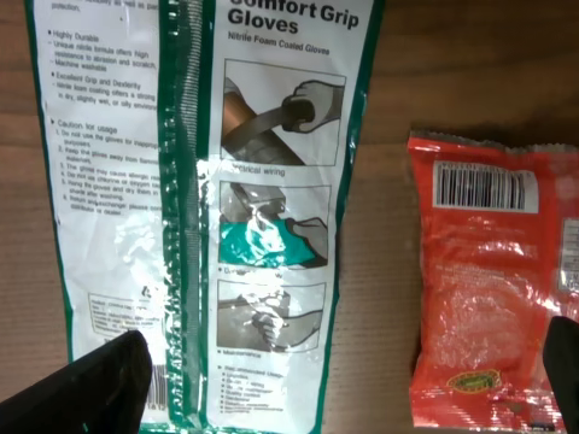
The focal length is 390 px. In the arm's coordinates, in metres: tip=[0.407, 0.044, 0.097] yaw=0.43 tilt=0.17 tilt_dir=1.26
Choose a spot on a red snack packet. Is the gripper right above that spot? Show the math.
Red snack packet: pixel (499, 300)
Spot straight below the gripper: (316, 235)
Offset right in the picture ≈ 0.082 m
Offset up in the picture ≈ -0.028 m
Picture right, in the arm's axes = (cos(yaw), sin(yaw)) = (cos(0.43), sin(0.43)) = (0.909, 0.417)
Picture up, in the arm's axes = (-sin(yaw), cos(yaw)) = (-0.417, 0.909)
Move = offset right × picture right + offset up × picture up = 0.082 × (0.909, 0.417) + (-0.028) × (-0.417, 0.909) = (0.086, 0.009) m
Target = tip + move = (0.407, 0.044) + (0.086, 0.009) = (0.493, 0.053) m
Length of the move = √(0.086² + 0.009²) = 0.086 m
Lined up (within 0.02 m)? 0.086 ≥ 0.02, so no
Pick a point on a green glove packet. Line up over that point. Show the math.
Green glove packet: pixel (208, 181)
Spot straight below the gripper: (316, 235)
Offset right in the picture ≈ -0.045 m
Offset up in the picture ≈ 0.027 m
Picture right, in the arm's axes = (cos(yaw), sin(yaw)) = (cos(0.43), sin(0.43)) = (0.909, 0.417)
Picture up, in the arm's axes = (-sin(yaw), cos(yaw)) = (-0.417, 0.909)
Move = offset right × picture right + offset up × picture up = -0.045 × (0.909, 0.417) + 0.027 × (-0.417, 0.909) = (-0.052, 0.006) m
Target = tip + move = (0.407, 0.044) + (-0.052, 0.006) = (0.355, 0.050) m
Length of the move = √((-0.052)² + 0.006²) = 0.052 m
Lined up before moving (within 0.02 m)? 0.052 ≥ 0.02, so no
